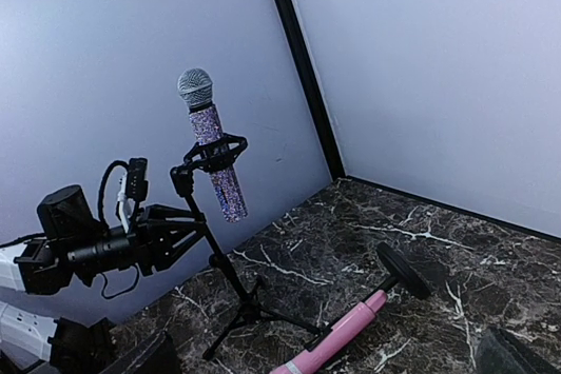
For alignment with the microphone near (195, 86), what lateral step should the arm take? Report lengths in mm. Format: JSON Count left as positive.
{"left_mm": 179}
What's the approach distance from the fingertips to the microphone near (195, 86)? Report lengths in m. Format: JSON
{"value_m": 0.396}
